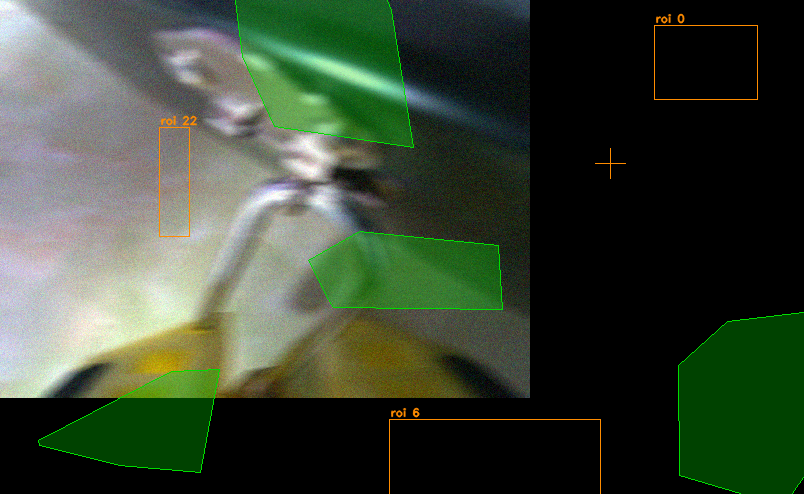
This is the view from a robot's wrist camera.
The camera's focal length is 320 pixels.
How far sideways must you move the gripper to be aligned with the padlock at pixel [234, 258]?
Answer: left by 0.3 in
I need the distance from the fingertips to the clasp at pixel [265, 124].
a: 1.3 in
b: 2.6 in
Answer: b
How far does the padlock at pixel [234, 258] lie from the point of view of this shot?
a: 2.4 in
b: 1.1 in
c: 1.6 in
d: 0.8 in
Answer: a
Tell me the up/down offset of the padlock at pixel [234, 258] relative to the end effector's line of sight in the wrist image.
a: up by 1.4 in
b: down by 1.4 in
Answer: a
